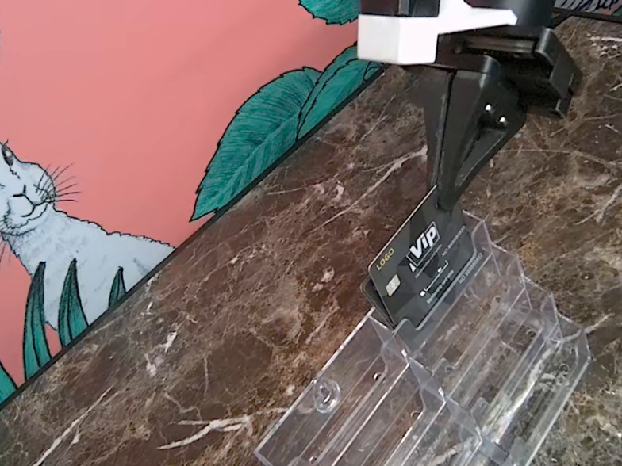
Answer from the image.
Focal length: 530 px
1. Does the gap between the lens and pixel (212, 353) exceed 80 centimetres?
No.
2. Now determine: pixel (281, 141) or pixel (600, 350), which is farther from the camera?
Pixel (281, 141) is deeper.
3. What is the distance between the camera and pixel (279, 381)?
Maybe 44.6 centimetres.
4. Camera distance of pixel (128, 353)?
52.4 centimetres, roughly.
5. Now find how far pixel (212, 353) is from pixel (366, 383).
About 20.2 centimetres apart.
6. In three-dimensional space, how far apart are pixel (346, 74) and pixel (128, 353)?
It's about 42.3 centimetres.
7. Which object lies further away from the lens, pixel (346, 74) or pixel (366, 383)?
I'd go with pixel (346, 74).
